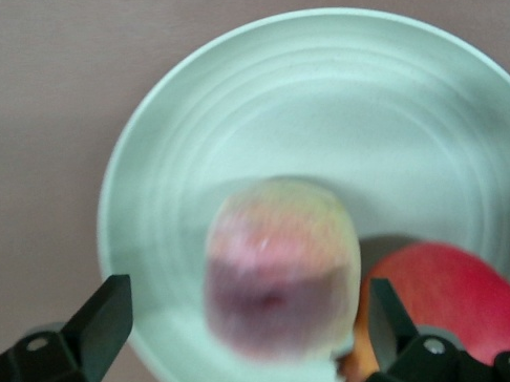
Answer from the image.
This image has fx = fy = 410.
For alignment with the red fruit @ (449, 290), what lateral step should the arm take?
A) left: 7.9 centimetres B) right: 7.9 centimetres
B) right: 7.9 centimetres
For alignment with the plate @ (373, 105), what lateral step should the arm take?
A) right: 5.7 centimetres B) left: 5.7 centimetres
A) right: 5.7 centimetres
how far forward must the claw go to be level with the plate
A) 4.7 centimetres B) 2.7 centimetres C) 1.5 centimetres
A) 4.7 centimetres
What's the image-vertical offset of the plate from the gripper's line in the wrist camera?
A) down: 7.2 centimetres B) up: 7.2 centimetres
B) up: 7.2 centimetres
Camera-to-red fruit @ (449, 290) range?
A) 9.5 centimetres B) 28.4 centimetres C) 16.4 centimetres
C) 16.4 centimetres
